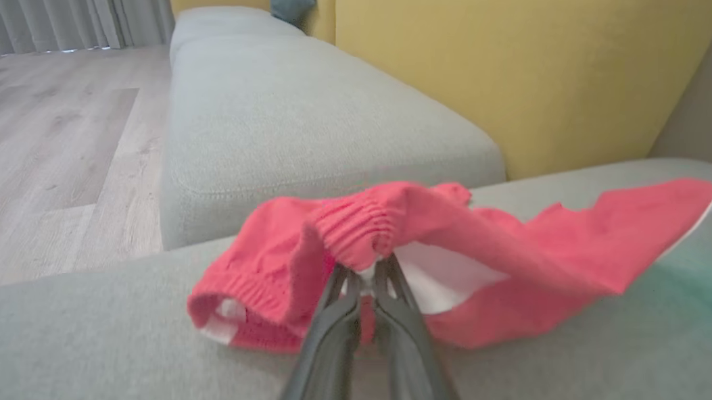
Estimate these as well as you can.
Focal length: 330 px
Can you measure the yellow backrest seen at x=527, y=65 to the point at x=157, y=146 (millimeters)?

1260

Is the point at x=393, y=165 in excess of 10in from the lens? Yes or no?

yes

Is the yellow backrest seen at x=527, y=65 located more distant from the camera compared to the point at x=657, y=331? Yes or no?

yes

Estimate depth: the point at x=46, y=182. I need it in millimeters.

1039

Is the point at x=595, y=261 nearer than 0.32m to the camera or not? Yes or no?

yes

